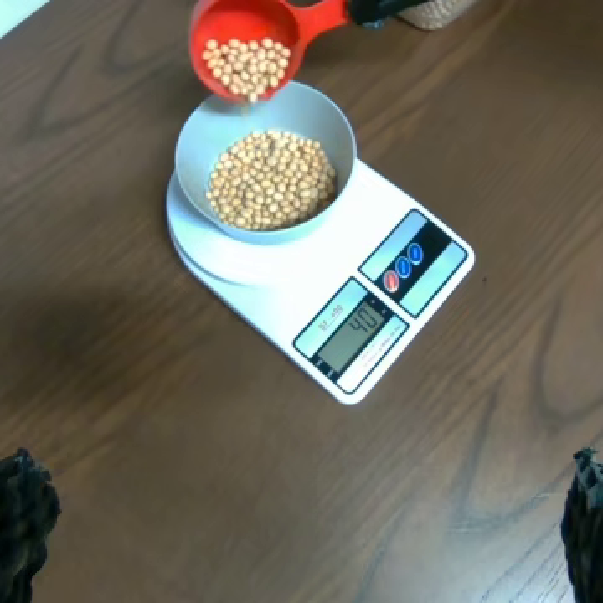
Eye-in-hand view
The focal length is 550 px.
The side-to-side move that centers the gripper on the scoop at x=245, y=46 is 0.039 meters left.
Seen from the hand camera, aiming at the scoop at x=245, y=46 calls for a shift up.
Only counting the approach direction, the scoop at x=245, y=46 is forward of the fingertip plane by 0.283 meters.
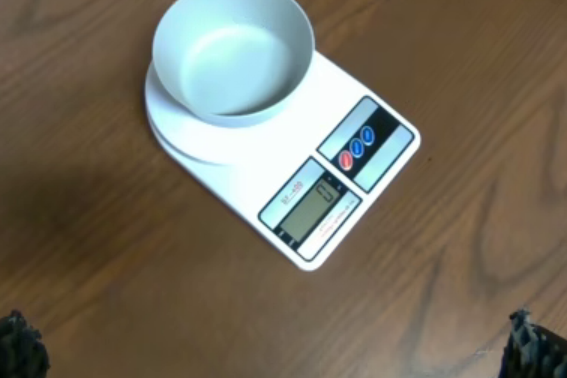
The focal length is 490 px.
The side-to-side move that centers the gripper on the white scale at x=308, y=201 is 0.026 meters right.
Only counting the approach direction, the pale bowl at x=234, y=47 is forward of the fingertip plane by 0.346 meters.
